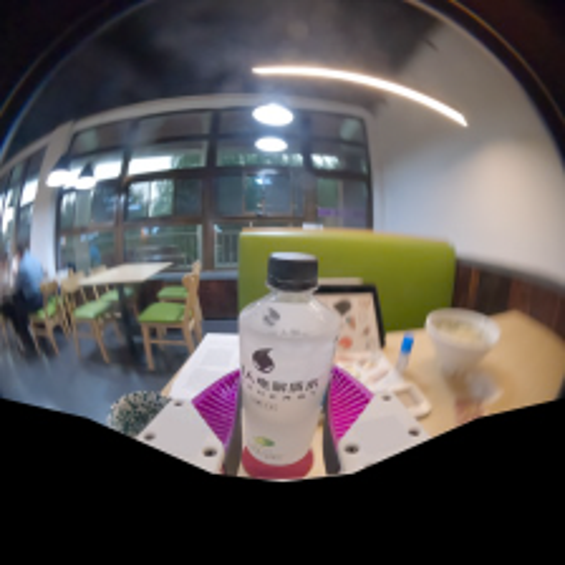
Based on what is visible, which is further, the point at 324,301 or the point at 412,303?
the point at 412,303

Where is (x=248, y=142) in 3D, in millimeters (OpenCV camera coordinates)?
(-485, -1899, 2557)

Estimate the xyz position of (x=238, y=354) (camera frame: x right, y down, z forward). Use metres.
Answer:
(-0.103, 0.165, 0.473)

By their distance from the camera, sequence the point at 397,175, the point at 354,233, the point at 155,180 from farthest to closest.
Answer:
the point at 155,180 → the point at 397,175 → the point at 354,233

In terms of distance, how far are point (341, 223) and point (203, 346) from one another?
2.830 metres

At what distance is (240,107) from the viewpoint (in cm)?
231.6

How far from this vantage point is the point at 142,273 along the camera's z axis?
1.674m

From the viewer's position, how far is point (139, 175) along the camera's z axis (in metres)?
2.396

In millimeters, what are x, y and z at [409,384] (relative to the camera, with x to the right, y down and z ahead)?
(231, 189, 321)

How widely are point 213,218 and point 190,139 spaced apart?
1.247 meters

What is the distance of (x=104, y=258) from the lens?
2523 millimetres

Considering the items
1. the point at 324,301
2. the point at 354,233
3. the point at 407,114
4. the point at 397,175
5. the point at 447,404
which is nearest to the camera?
the point at 447,404

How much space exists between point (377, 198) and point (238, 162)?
6.504 ft

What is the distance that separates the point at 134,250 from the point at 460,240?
12.496 ft

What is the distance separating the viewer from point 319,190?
283.8cm

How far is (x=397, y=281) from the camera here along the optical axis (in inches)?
41.46

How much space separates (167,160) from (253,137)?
4.107 ft

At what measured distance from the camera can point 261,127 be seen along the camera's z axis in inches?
98.96

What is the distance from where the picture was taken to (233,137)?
2.504 meters

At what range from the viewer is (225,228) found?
2798 mm

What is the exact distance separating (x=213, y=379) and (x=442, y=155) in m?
2.187

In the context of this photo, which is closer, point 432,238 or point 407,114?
point 432,238
